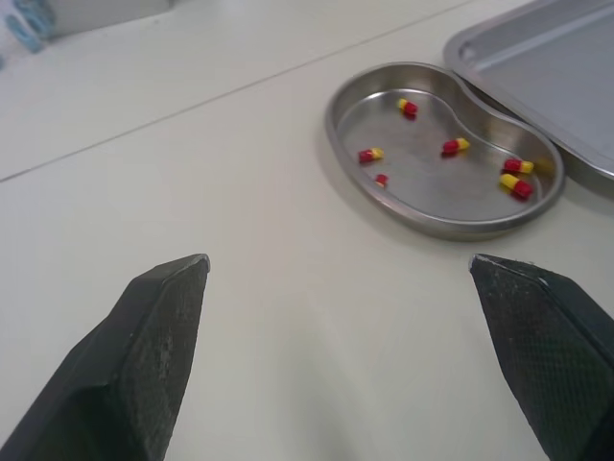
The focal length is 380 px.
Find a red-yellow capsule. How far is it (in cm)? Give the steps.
Position in the image: (521, 187)
Edge pixels: (501, 175), (530, 194)
Apparent size = sqrt((530 - 501)^2 + (194 - 175)^2) = 35 px
Actual size ≈ 2.1 cm
Distance = focal length * actual size / apparent size = 380 * 2.1 / 35 = 22.8 cm
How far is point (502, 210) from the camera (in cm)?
22.9
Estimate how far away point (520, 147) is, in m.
0.246
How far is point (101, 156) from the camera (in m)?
0.310
